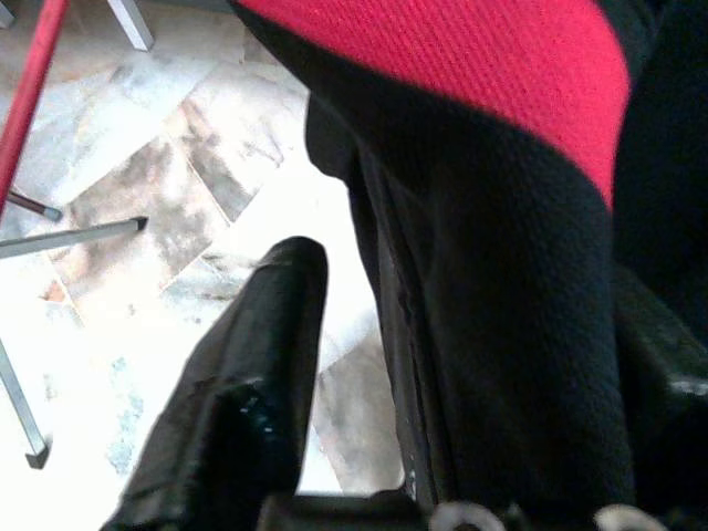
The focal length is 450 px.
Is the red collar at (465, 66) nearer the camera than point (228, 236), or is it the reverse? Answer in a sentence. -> Between the red collar at (465, 66) and point (228, 236), the lens is nearest to the red collar at (465, 66).
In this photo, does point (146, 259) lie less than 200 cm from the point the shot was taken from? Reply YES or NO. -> YES
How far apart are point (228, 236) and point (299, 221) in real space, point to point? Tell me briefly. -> Point (228, 236) and point (299, 221) are 14.9 cm apart.
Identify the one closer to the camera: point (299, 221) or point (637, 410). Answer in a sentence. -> In this photo, of point (299, 221) and point (637, 410), the one closer to the camera is point (637, 410).
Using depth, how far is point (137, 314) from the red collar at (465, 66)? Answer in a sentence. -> As the crow flies, point (137, 314) to the red collar at (465, 66) is 92.7 cm.
